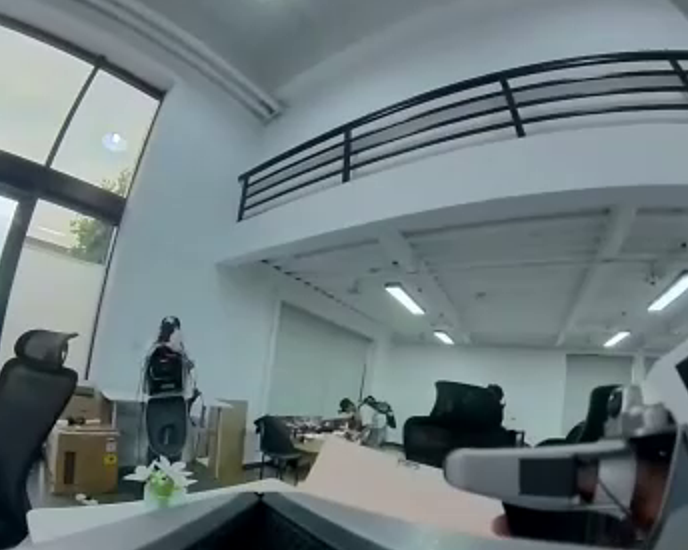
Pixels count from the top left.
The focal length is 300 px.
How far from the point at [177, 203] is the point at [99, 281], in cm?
I get 121.3 centimetres.
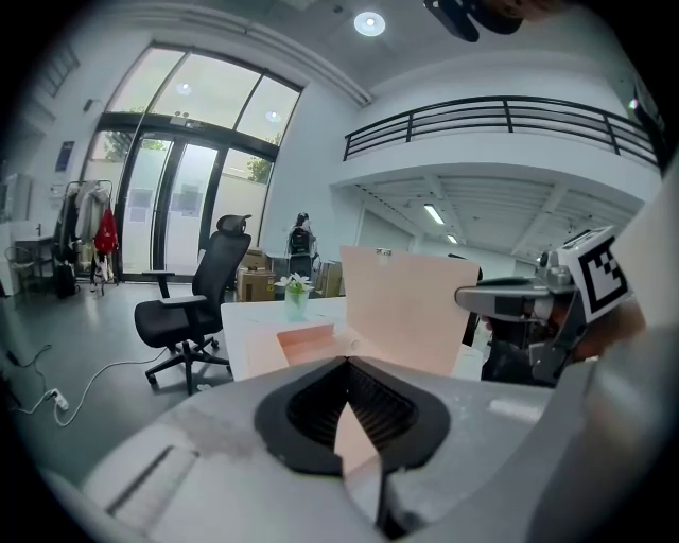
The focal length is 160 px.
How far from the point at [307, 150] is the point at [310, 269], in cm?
I get 238.6 centimetres.
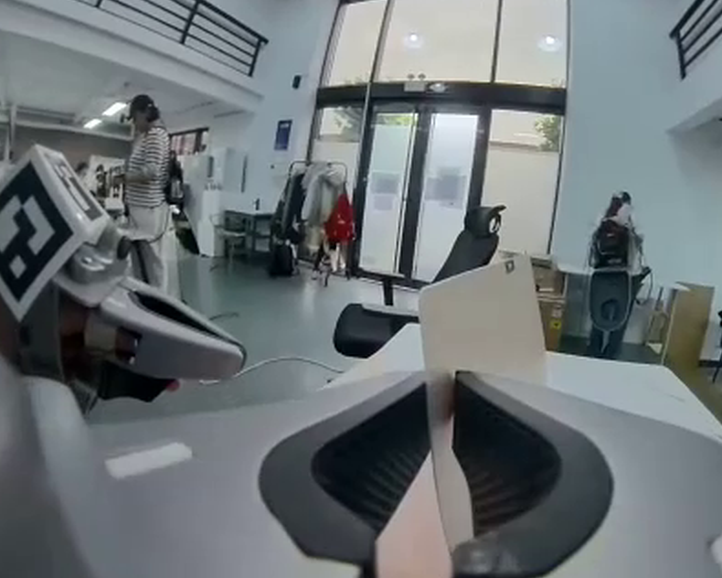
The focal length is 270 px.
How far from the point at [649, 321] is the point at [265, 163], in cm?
I get 525.1 centimetres.
